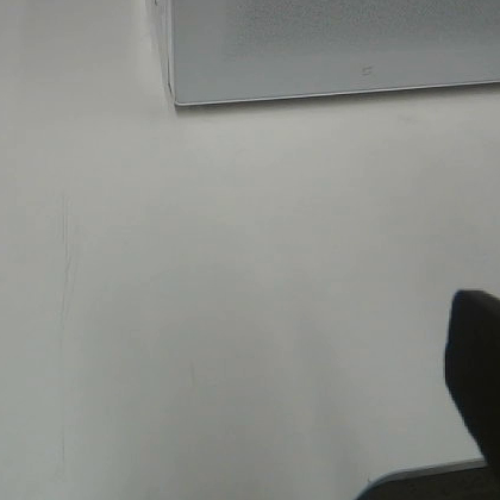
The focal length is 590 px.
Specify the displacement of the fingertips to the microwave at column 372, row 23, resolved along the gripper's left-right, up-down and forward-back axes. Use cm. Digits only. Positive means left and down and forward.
[-13.8, -3.5, 41.0]

